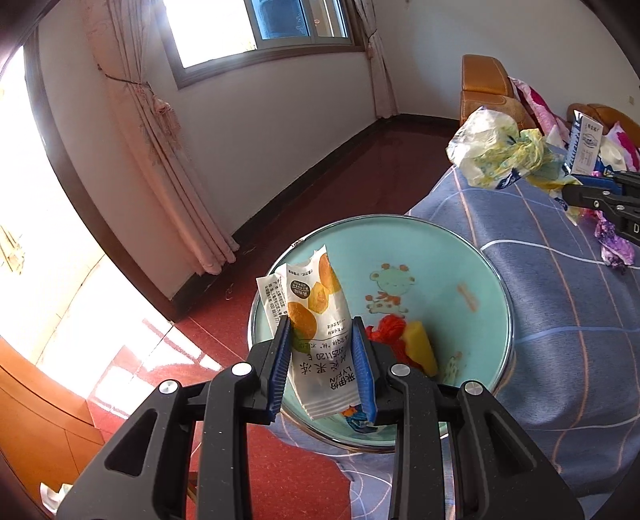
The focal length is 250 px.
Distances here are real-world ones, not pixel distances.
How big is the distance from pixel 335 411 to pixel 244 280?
107.5 centimetres

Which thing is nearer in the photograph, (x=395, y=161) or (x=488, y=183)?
(x=488, y=183)

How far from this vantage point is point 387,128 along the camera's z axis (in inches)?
88.96

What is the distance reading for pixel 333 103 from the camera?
5.124ft

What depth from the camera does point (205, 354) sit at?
0.876m

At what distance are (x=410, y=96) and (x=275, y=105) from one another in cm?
170.0

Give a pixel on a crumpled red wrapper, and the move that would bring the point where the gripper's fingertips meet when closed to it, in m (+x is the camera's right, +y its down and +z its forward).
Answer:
(390, 330), offset (0.101, 0.063, 0.206)

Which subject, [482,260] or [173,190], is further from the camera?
[173,190]

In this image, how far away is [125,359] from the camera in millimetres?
910

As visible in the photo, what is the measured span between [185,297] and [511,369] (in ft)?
3.814

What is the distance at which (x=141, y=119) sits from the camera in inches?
21.10

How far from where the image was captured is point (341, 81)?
154.5 cm

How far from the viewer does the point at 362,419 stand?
195 mm

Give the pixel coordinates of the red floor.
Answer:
(304, 484)

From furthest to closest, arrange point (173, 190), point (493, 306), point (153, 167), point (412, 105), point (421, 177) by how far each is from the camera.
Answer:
point (412, 105) > point (421, 177) > point (173, 190) > point (153, 167) > point (493, 306)

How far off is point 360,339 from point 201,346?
1009mm

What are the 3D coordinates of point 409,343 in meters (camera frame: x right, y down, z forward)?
(0.123, 0.111, 0.312)

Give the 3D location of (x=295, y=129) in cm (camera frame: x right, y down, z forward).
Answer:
(-14.9, -81.1, 134.0)

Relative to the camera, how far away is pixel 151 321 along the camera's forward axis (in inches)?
41.38

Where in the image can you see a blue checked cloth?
(560, 320)
